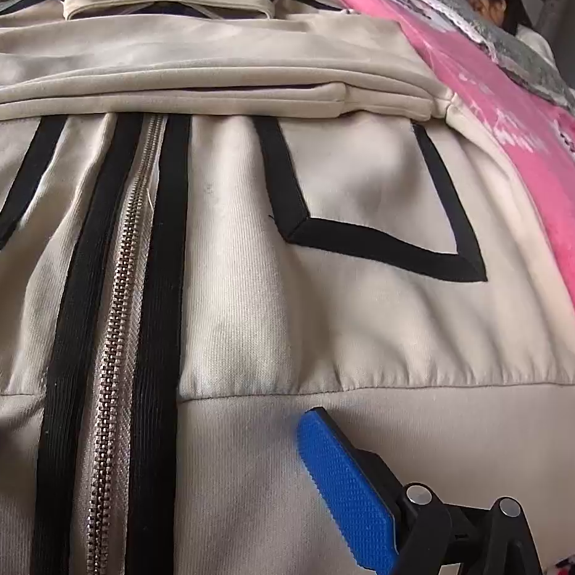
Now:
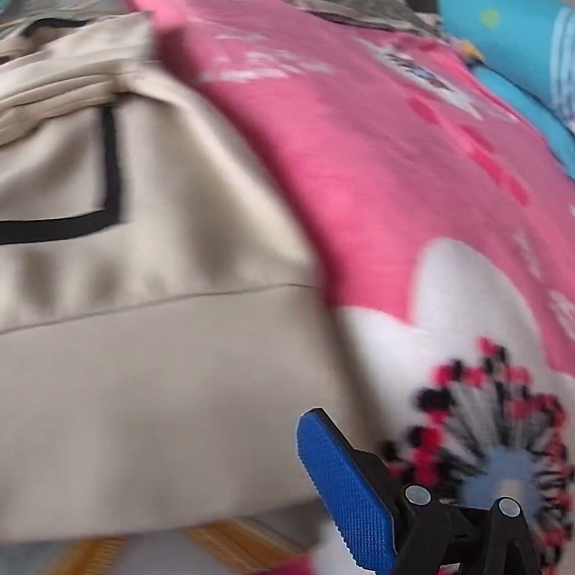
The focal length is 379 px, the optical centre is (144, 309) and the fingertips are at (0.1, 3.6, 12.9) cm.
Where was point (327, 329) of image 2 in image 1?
out of view
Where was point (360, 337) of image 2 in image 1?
out of view
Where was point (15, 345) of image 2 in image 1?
[437, 409]
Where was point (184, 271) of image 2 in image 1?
[546, 354]
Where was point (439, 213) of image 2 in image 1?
out of view
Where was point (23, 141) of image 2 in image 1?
[335, 125]
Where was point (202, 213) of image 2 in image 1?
[536, 293]
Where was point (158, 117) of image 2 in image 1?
[468, 161]
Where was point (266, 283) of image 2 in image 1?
[574, 379]
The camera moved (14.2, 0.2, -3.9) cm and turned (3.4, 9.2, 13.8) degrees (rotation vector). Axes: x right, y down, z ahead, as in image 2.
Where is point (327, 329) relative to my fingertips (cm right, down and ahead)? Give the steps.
Same point in image 1: out of view, so can't triangulate
Depth by eye ≈ 15.2 cm
Right of the camera ≈ 8.0 cm
Down from the camera ≈ 0.9 cm
From the fingertips = (right, down, depth) − fingertips = (8.0, 0.9, 15.2) − (0.1, 3.6, 12.9) = (7.9, -2.7, 2.3) cm
Between the fingers? no
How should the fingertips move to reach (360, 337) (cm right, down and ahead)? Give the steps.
Same point in image 1: out of view, so can't triangulate
Depth by eye ≈ 15.9 cm
Right of the camera ≈ 10.3 cm
Down from the camera ≈ 1.4 cm
From the fingertips = (right, down, depth) − fingertips = (10.3, 1.4, 15.9) − (0.1, 3.6, 12.9) = (10.2, -2.2, 3.0) cm
Between the fingers? no
